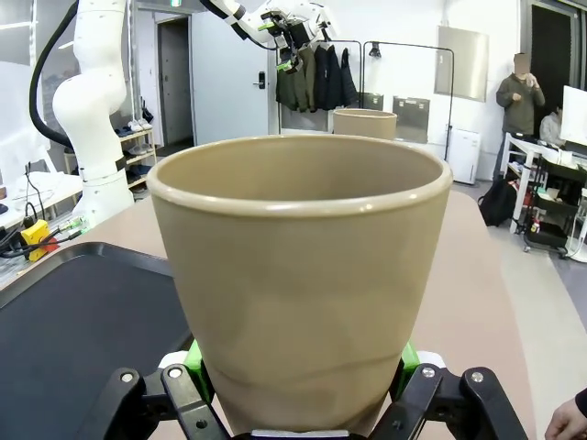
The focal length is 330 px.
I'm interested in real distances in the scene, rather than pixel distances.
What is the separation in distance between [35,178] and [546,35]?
4.594m

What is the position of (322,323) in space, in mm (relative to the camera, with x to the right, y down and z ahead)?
(6, 19, 67)

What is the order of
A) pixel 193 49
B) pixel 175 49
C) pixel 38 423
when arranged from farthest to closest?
pixel 175 49, pixel 193 49, pixel 38 423

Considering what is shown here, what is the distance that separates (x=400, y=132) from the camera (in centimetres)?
362.3

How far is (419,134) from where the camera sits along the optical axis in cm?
355.1

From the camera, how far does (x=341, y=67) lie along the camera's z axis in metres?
3.290

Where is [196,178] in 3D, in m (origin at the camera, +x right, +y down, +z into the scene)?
(-0.032, -0.017, 0.104)

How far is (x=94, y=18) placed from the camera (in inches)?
18.69

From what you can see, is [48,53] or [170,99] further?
[170,99]

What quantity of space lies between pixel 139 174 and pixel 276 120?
70.82 inches

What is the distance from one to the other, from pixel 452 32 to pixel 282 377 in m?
3.999

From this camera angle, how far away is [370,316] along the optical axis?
70 millimetres

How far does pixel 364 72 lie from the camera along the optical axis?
11.368 feet

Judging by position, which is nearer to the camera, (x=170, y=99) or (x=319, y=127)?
(x=319, y=127)

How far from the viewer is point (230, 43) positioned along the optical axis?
356.8 centimetres

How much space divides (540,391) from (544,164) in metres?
1.615

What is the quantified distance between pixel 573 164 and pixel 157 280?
264.2 centimetres

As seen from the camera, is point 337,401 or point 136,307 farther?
point 136,307

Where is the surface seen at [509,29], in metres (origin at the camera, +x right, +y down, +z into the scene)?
(2.383, -2.230, 2.633)

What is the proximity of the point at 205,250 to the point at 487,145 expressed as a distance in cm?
404.2

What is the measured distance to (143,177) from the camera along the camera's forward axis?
10.340 ft

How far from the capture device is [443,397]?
0.278 feet

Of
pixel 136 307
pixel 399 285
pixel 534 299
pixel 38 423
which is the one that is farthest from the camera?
pixel 534 299
